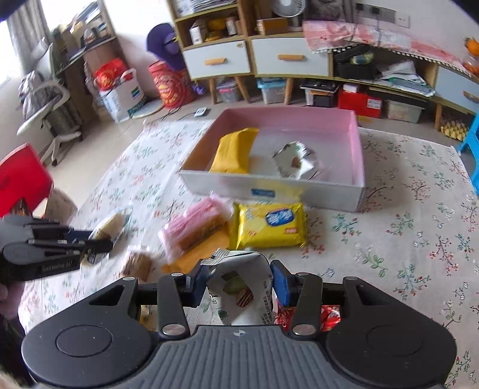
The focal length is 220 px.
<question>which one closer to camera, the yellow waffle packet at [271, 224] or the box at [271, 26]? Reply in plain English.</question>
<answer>Between the yellow waffle packet at [271, 224] and the box at [271, 26], the lens is nearest to the yellow waffle packet.</answer>
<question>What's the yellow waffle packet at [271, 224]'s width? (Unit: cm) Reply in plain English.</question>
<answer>The span of the yellow waffle packet at [271, 224] from edge to edge is 5.3 cm.</answer>
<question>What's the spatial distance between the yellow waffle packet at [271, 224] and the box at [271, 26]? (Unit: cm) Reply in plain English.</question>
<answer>The Euclidean distance from the yellow waffle packet at [271, 224] to the box at [271, 26] measures 100.4 cm.</answer>
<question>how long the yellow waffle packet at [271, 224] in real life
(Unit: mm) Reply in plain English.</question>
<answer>The length of the yellow waffle packet at [271, 224] is about 87 mm.</answer>
